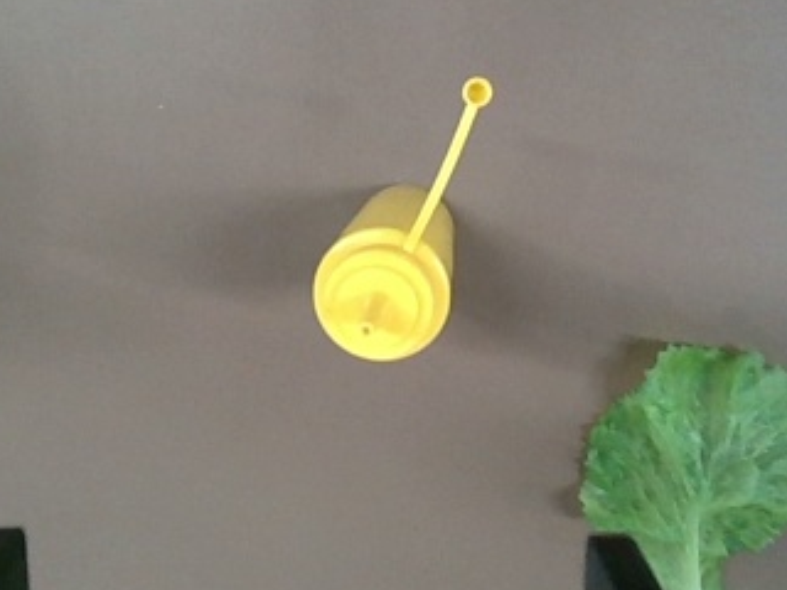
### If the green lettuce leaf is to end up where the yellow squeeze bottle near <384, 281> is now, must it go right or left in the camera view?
left

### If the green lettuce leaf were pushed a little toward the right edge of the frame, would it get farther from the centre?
yes

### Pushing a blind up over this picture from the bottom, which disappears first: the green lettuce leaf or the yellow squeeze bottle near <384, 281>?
the green lettuce leaf

